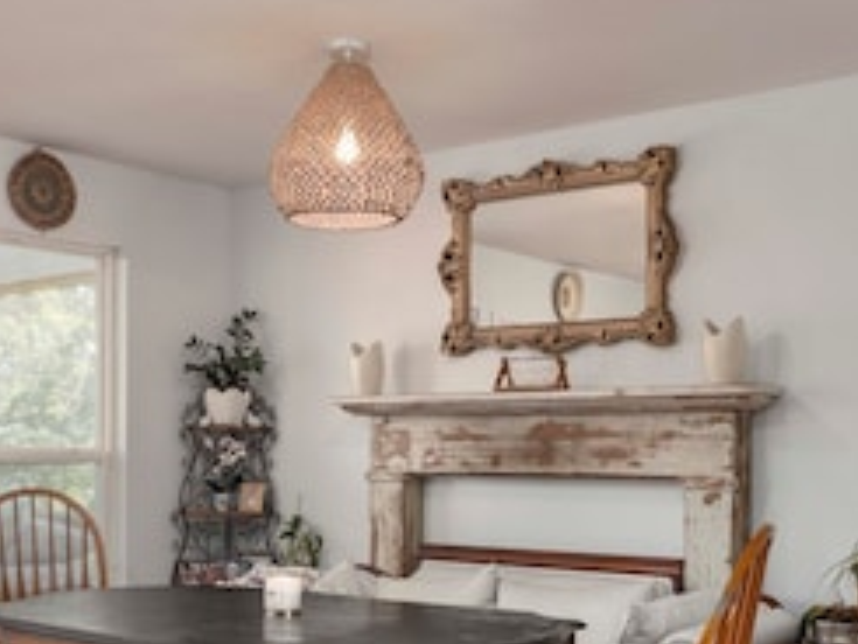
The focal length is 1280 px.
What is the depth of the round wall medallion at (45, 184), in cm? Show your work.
Edges: (41, 147), (41, 232)
True size ~ 33.4 cm
Apparent size = 232 - 147 = 85 px
Distance = focal length * true size / apparent size = 1280 * 33.4 / 85 = 503.0 cm
